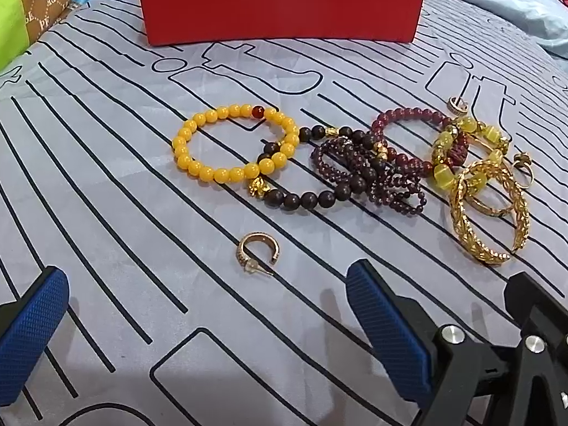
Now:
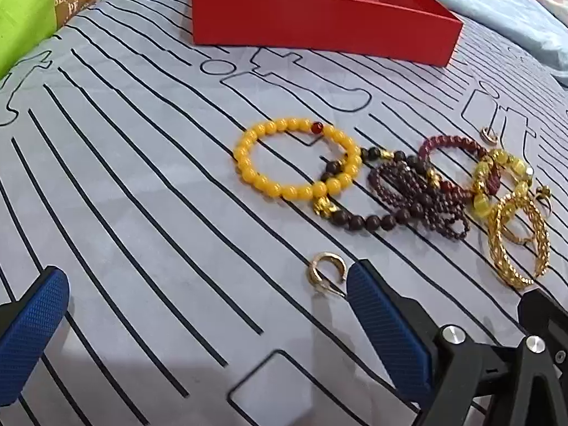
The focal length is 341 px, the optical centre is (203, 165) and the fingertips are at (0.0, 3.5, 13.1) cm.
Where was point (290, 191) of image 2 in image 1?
[222, 174]
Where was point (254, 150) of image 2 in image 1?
[194, 139]
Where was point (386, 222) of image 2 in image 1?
[324, 198]
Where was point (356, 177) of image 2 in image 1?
[294, 156]
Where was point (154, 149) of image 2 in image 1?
[101, 146]
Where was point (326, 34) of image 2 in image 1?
[280, 22]
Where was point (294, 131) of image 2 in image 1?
[236, 117]
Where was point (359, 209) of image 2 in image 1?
[297, 188]
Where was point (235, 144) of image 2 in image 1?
[175, 135]
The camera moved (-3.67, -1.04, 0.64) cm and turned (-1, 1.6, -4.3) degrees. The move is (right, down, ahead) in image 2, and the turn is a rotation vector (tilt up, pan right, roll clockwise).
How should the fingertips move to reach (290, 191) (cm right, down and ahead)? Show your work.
In image 1: (222, 174)
Lens distortion: small
Corrected for the turn = (222, 174) rotated by (1, -1.6, 4.3) degrees = (212, 169)
Shift in x = 212 - 290 = -78 px
Pixels from centre = 212 - 203 = 9 px
Depth = (focal length · move right - pixels from centre · move ahead) / shift = (341 · (-3.67) - 9 · 0.64) / (-78) = (-1251.47 - 5.76) / (-78) = -1257.23 / (-78) = 16.1 cm
Right of the camera = (x - centre x) · depth / focal length = (290 - 203) · 16.1 / 341 = 4.1 cm
Down from the camera = (y - centre y) · depth / focal length = (191 - 165) · 16.1 / 341 = 1.2 cm
Offset = (right, down, depth) - fingertips = (4.1, 1.2, 16.1) - (0.0, 3.5, 13.1) = (4.1, -2.3, 3.0) cm
Would closing now pinch that exact spot? no
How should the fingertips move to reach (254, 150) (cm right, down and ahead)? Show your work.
In image 1: (194, 139)
Lens distortion: small
Corrected for the turn = (194, 139) rotated by (1, -1.6, 4.3) degrees = (187, 132)
Shift in x = 187 - 254 = -67 px
Pixels from centre = 187 - 203 = -16 px
Depth = (focal length · move right - pixels from centre · move ahead) / shift = (341 · (-3.67) - (-16) · 0.64) / (-67) = (-1251.47 - (-10.24)) / (-67) = -1241.23 / (-67) = 18.5 cm
Right of the camera = (x - centre x) · depth / focal length = (254 - 203) · 18.5 / 341 = 2.8 cm
Down from the camera = (y - centre y) · depth / focal length = (150 - 165) · 18.5 / 341 = -0.8 cm
Offset = (right, down, depth) - fingertips = (2.8, -0.8, 18.5) - (0.0, 3.5, 13.1) = (2.8, -4.3, 5.4) cm
Would closing now pinch that exact spot? no
